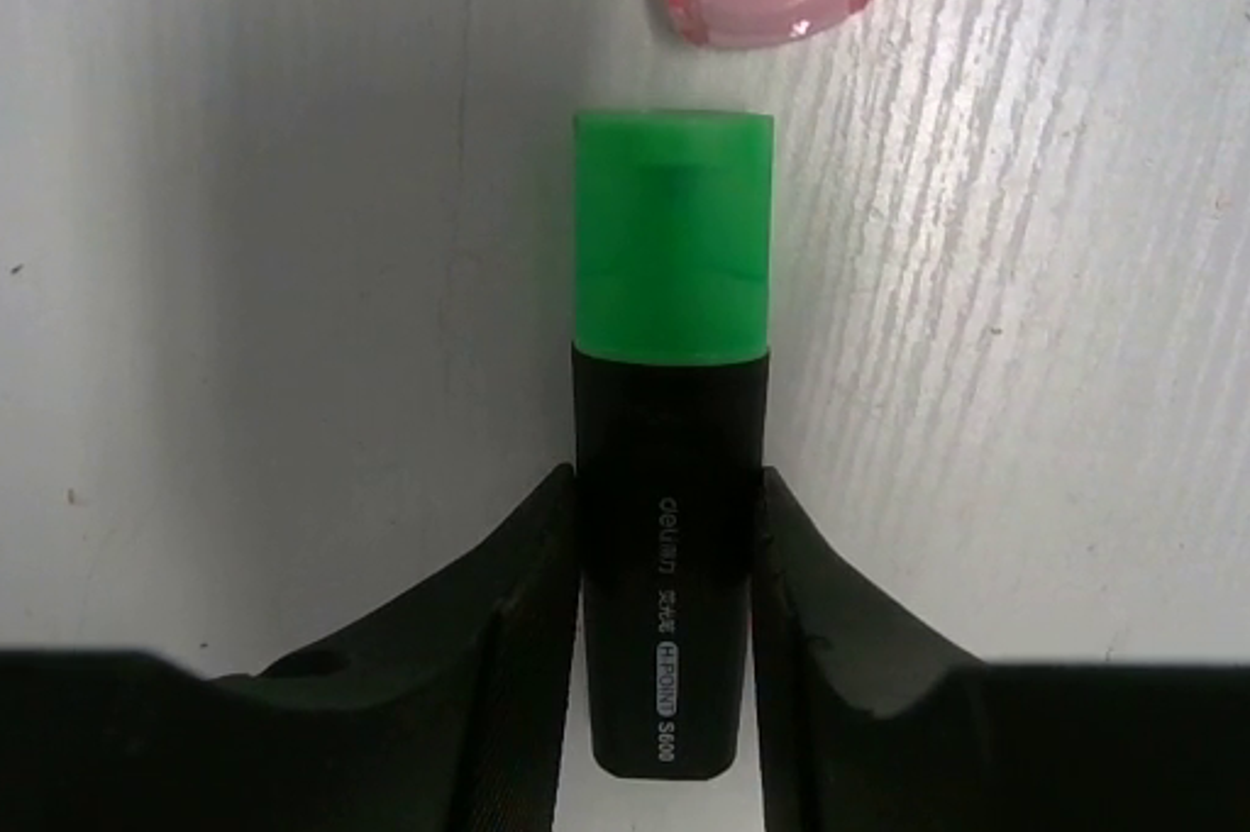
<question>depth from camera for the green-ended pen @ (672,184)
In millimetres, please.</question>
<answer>About 118 millimetres.</answer>
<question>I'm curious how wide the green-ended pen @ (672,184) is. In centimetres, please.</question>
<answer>About 2.6 centimetres.</answer>
